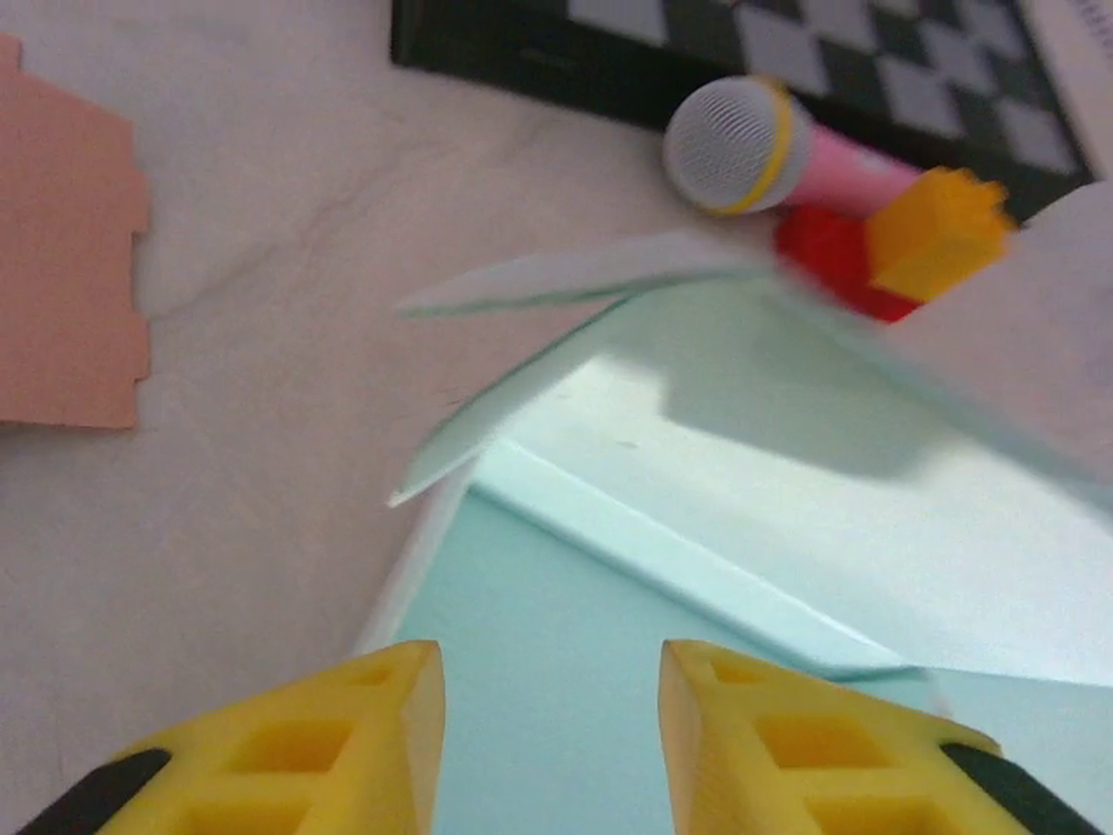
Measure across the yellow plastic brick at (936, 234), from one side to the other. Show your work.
Actual size ≈ 4.2 cm
Edge pixels: (910, 190), (963, 278)
Apparent size = sqrt((963 - 910)^2 + (278 - 190)^2) = 103 px
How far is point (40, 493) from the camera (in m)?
0.169
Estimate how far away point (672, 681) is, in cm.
8.5
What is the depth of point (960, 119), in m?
0.323
